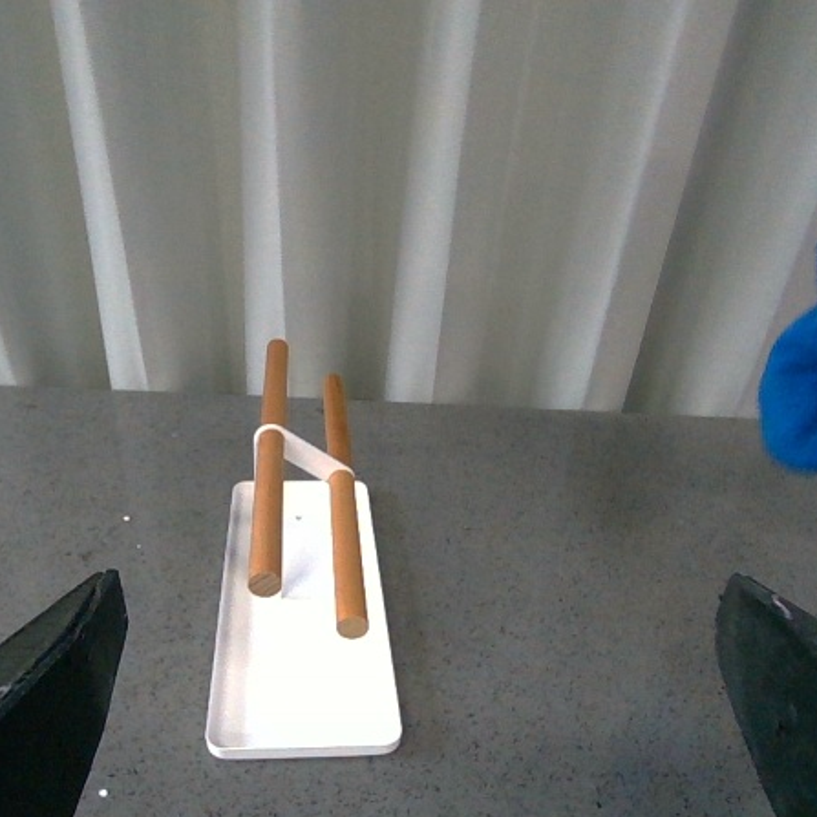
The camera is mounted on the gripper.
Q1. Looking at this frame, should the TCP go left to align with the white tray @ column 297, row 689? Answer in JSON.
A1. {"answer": true}

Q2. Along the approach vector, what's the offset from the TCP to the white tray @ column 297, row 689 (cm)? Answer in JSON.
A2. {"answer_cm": 21.7}

